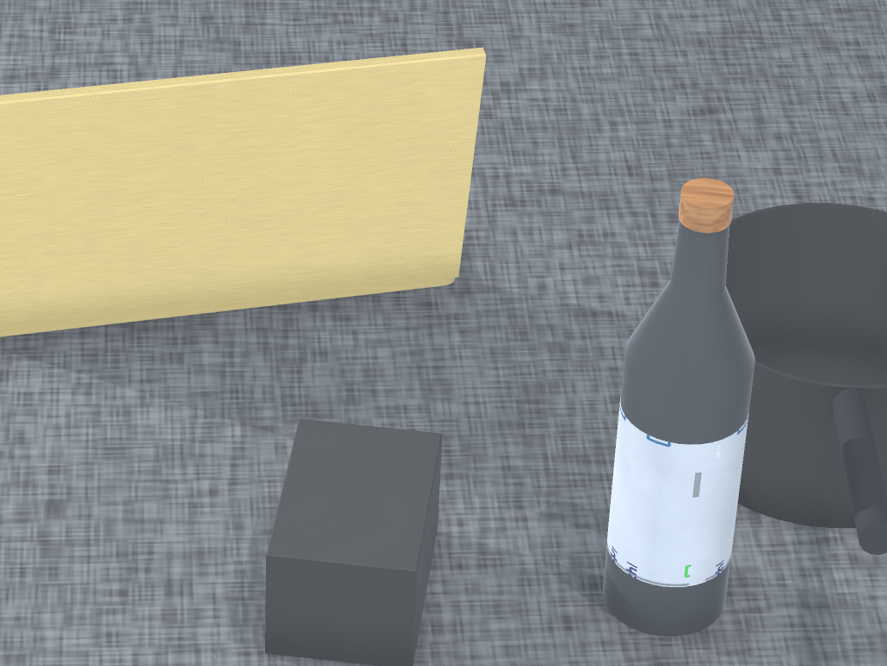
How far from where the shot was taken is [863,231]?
216.5 cm

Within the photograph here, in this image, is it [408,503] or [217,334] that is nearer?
[408,503]

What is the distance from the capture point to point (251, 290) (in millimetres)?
2218

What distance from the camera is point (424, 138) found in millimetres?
2151

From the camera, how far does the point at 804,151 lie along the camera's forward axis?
241.7 centimetres

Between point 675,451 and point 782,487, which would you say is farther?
point 782,487

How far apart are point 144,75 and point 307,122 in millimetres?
379

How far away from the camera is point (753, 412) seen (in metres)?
2.038

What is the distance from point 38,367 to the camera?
2171mm

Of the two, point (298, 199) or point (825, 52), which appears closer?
point (298, 199)

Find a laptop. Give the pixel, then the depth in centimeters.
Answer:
[235, 189], 214.4 centimeters

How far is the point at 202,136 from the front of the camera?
210.1 cm

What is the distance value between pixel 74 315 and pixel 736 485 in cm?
50.5

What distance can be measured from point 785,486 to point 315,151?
37.7cm

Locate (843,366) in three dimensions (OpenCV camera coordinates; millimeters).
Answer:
(270, 23, 2202)

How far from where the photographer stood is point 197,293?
220.8 cm

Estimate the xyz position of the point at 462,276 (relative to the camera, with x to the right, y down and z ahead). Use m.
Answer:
(0.013, -0.040, 2.274)

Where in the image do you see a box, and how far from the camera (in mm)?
(352, 544), 1920 mm

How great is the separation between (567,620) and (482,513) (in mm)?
111
